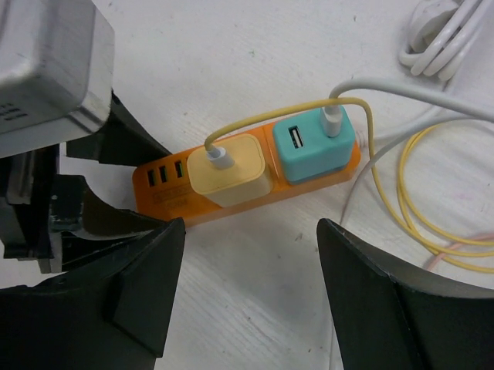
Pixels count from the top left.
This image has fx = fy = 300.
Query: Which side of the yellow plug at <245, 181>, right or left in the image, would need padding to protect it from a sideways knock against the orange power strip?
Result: left
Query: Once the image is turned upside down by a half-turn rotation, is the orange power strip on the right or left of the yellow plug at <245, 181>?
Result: right
